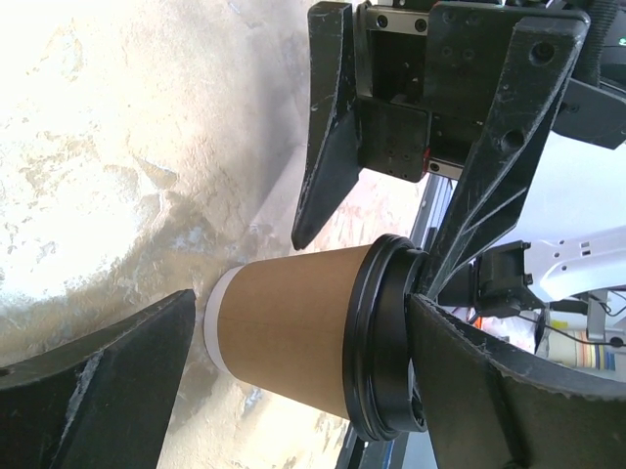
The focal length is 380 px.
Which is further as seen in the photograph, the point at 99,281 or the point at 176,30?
the point at 176,30

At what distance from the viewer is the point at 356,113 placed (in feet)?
0.702

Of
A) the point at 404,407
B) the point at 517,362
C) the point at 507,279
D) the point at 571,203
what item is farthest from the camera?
the point at 571,203

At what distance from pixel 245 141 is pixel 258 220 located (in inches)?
1.89

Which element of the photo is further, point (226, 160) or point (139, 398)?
point (226, 160)

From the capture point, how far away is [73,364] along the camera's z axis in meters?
0.077

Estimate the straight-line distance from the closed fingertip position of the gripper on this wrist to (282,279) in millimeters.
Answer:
29

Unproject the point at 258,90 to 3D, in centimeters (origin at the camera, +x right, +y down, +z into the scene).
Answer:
(-3.8, -9.3, 23.9)

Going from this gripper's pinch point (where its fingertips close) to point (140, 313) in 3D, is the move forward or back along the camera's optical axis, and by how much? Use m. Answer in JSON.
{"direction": "back", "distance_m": 0.034}

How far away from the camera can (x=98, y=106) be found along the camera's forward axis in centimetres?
14.9

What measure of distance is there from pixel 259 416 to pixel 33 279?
152 mm

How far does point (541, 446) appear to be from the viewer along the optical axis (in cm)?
6.1

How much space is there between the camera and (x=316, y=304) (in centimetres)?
15.5

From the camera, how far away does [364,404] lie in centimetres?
13.8

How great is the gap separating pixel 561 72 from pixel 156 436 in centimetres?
18.3

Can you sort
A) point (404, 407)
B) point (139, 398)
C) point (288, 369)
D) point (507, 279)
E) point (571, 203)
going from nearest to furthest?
point (139, 398) < point (404, 407) < point (288, 369) < point (507, 279) < point (571, 203)

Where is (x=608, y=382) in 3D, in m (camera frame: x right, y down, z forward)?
(0.051, 0.026, 0.066)

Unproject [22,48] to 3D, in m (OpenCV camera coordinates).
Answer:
(-0.099, -0.064, 0.127)

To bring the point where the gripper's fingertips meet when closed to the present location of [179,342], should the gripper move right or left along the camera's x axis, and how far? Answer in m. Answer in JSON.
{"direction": "left", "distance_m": 0.040}

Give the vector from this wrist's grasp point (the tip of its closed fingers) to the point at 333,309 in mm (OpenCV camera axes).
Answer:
(14, 4, 1)

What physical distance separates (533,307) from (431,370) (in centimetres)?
43.3

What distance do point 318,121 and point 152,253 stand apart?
10.4cm

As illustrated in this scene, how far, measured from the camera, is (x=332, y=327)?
146 mm

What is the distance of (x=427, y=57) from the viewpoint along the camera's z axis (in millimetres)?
175

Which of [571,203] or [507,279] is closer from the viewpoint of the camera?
[507,279]

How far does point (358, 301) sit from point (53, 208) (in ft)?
0.376

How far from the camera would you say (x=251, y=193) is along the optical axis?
0.230 m
